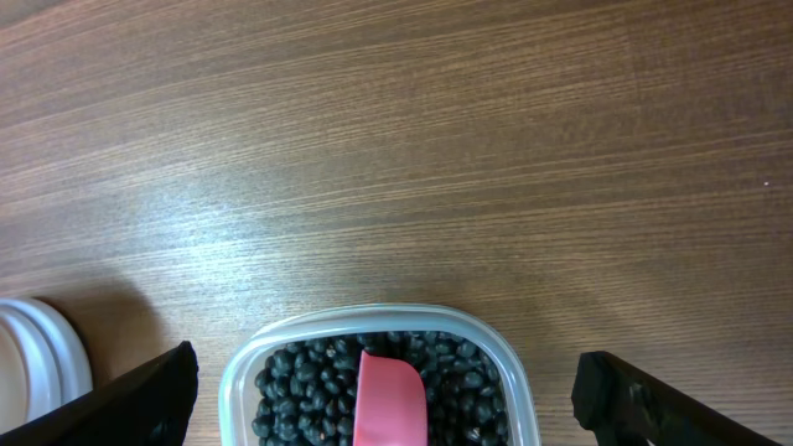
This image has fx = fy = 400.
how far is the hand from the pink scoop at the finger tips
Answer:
about 111 millimetres
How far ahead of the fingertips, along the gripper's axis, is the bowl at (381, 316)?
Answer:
about 88 millimetres
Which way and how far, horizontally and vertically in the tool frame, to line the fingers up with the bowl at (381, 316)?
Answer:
6 millimetres left, then 53 millimetres down
